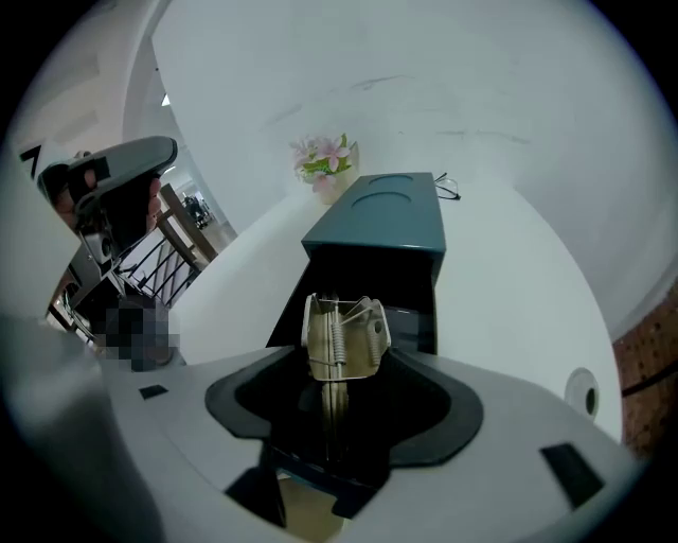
How far away from the viewer does pixel (250, 332) sit in cm? Answer: about 20.2 centimetres
Judge whether pixel (213, 159) lies more than 120 centimetres away from the camera. Answer yes or no. Answer: no
Tell me if pixel (476, 293) is farther away than pixel (250, 159). Answer yes or no. Answer: no
Find the depth of pixel (487, 286). (in cm) Answer: about 16.5 centimetres
Where along the depth axis is pixel (412, 243), counting from the camera in cm? Answer: about 13.7 centimetres
What's the 3D distance pixel (250, 332) to pixel (216, 280) in cm? Answer: about 21.0 centimetres
Kindly provide the distance between pixel (487, 286) and pixel (213, 159). (in cm) Answer: about 113.4 centimetres
